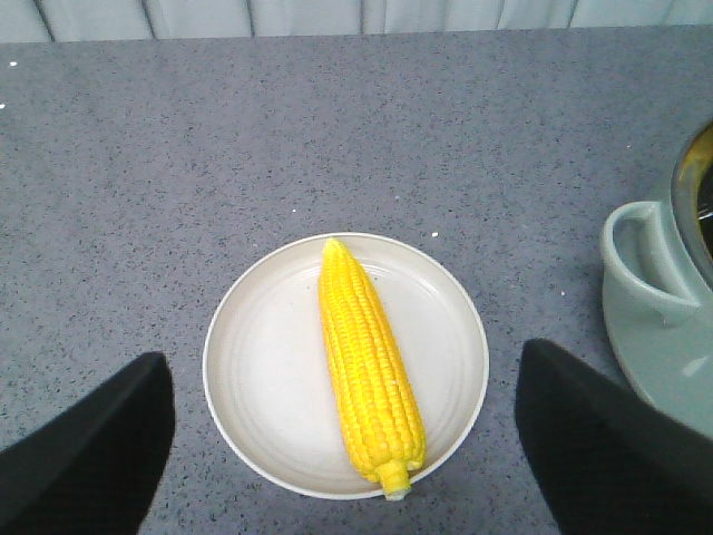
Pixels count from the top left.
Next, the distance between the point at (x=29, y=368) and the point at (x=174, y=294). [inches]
I get 4.4 in.
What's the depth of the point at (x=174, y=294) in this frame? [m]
0.445 m.
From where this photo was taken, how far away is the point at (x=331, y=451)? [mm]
Its depth is about 359 mm.
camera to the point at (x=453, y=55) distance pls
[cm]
62.2 cm, roughly.
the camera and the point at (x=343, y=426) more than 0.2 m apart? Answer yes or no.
Yes.
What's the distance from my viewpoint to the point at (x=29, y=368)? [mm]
The depth is 411 mm.
